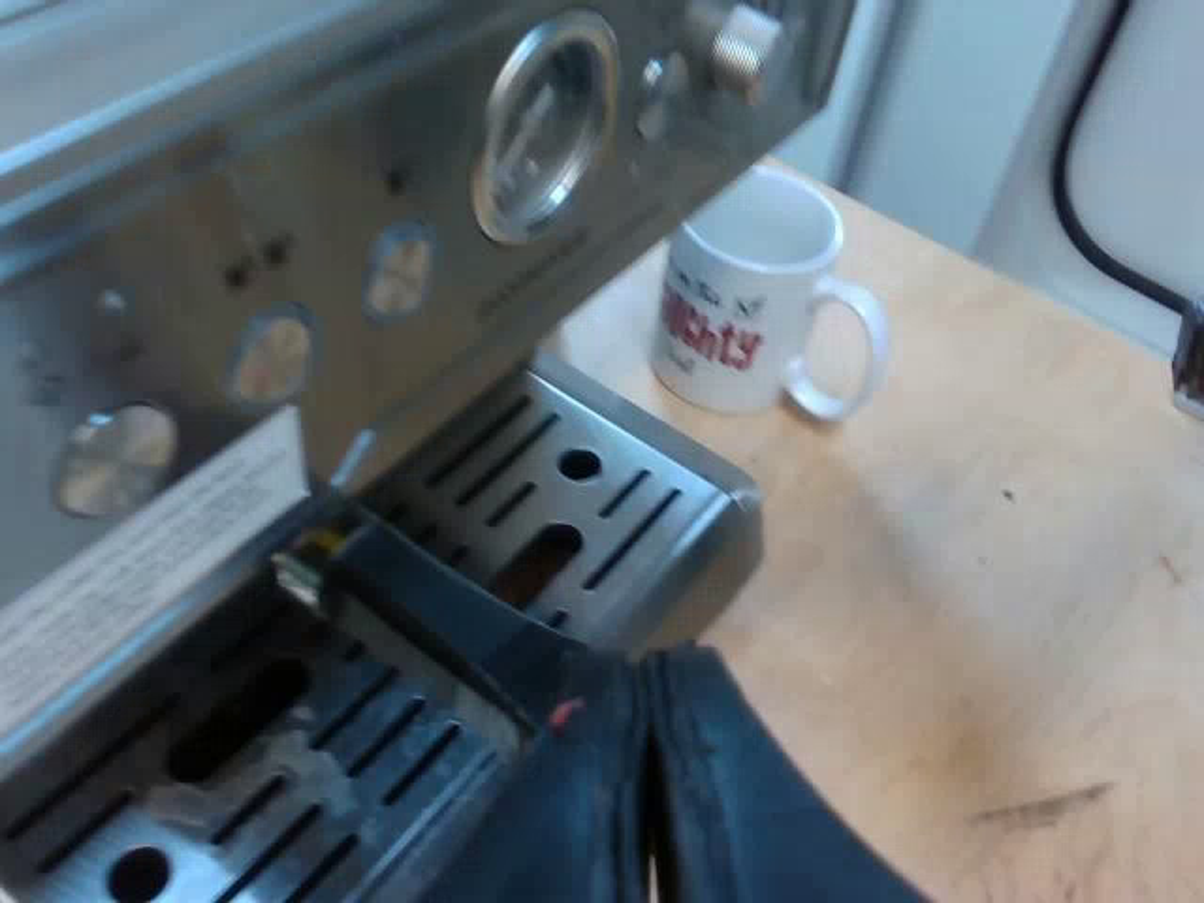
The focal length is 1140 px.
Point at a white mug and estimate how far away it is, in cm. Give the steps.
Pixel: (753, 292)
Endpoints: (756, 413), (798, 176)
Span in pixels = sqrt((798 - 756)^2 + (413 - 176)^2) = 241 px
Actual span: about 11.9 cm
Depth = focal length * actual span / span in pixels = 1140 * 11.9 / 241 = 56.3 cm
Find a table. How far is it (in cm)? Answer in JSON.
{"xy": [979, 565], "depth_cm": 53.8}
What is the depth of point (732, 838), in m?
0.080
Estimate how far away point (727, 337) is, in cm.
54.6
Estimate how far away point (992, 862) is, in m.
0.440
